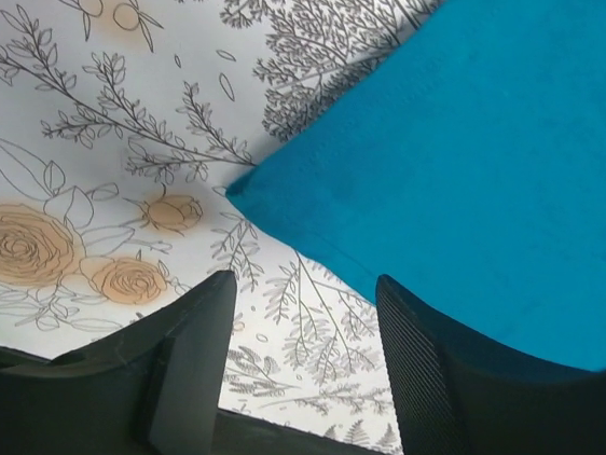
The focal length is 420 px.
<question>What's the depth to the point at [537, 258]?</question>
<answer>220 mm</answer>
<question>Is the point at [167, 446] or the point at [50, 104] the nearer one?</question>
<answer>the point at [167, 446]</answer>
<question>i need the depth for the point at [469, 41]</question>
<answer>139 mm</answer>
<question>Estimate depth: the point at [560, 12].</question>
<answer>138 mm</answer>
